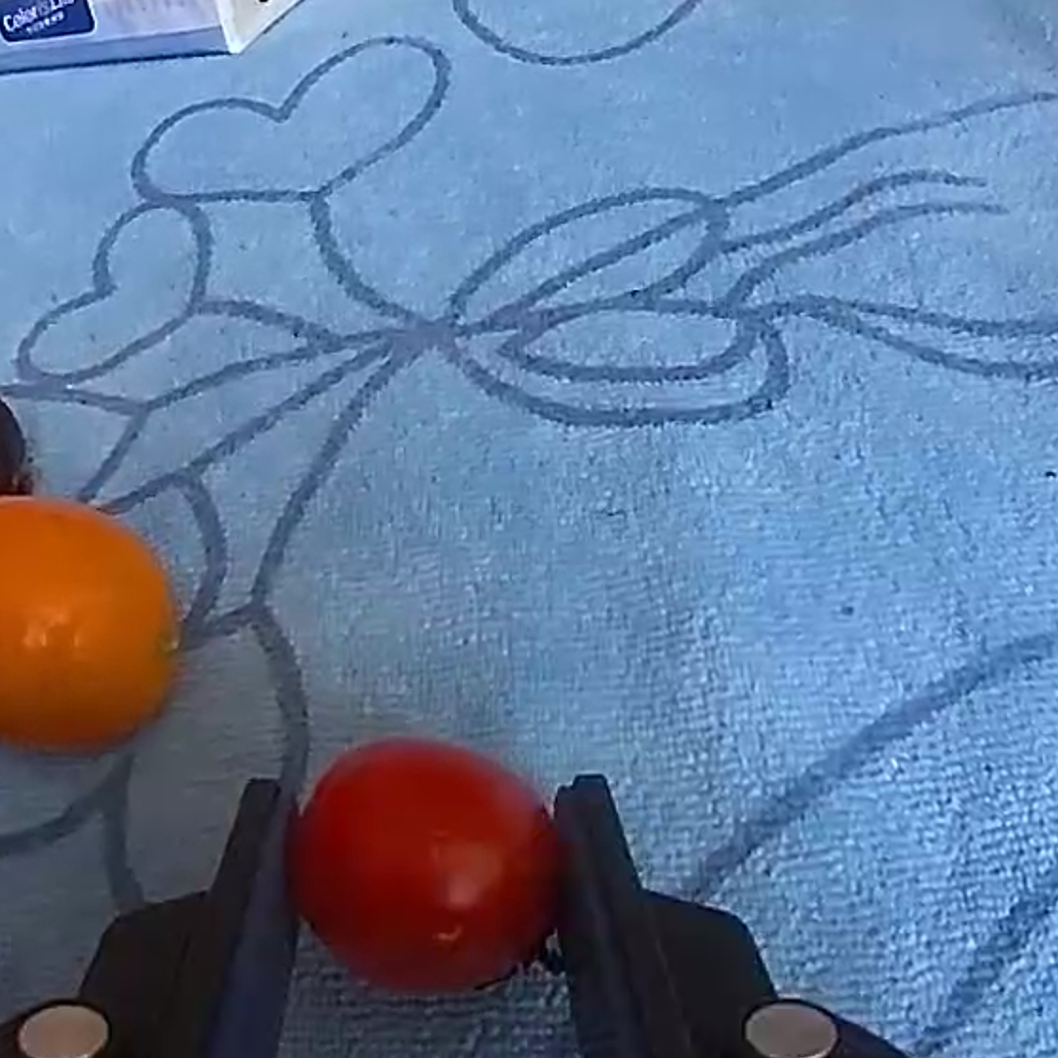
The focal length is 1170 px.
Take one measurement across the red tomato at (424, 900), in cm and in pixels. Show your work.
Real size ≈ 2.6 cm
Opposite edges: (424, 740), (424, 990)
Apparent size = 990 - 740 = 250 px
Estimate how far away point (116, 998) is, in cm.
8.5
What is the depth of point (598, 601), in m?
0.158
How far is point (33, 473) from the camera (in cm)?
20.1
